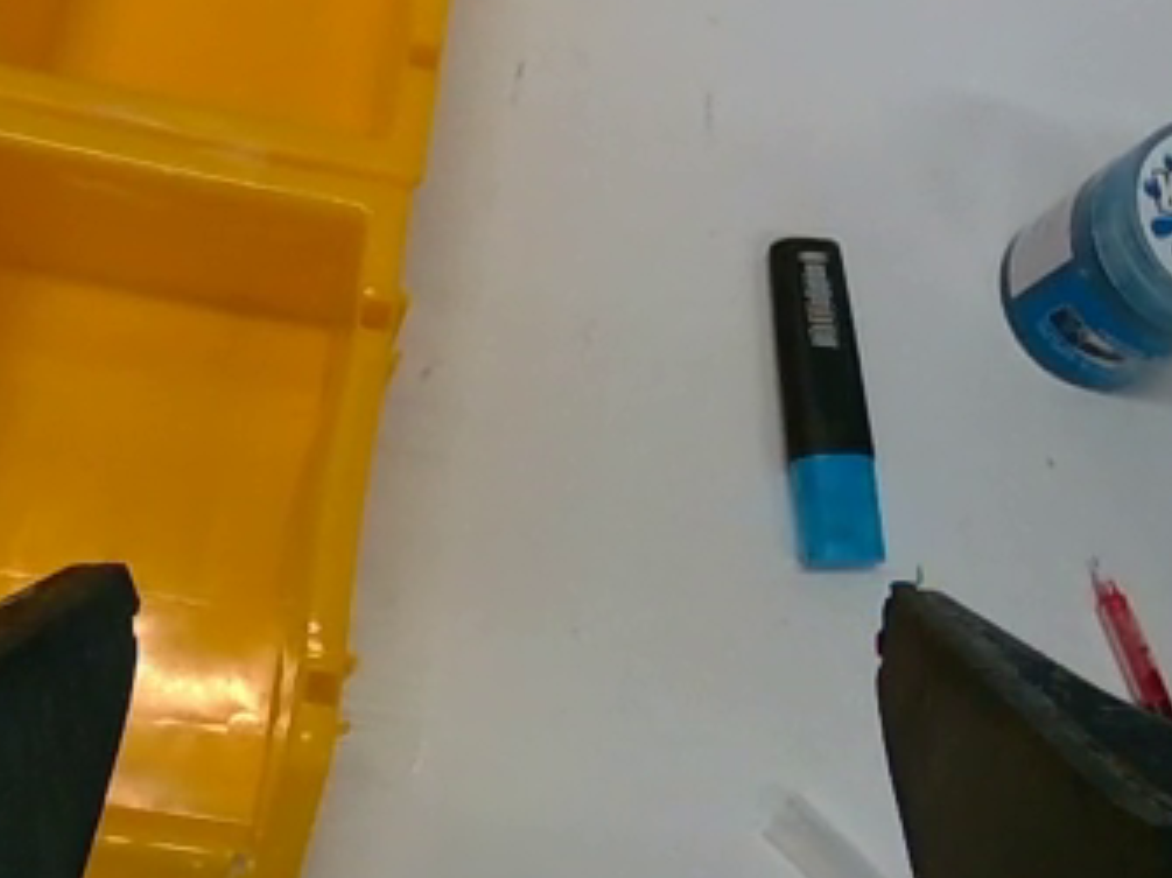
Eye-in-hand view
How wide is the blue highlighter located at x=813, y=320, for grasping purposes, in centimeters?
Somewhere near 2.6 centimeters.

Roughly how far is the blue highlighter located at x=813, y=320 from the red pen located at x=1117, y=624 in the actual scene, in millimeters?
About 137 millimeters.

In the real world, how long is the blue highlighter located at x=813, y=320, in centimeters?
Probably 10.4 centimeters.

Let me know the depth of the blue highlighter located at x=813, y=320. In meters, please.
The blue highlighter located at x=813, y=320 sits about 0.426 meters away.

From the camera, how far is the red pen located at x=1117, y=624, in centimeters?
43.4 centimeters or so.

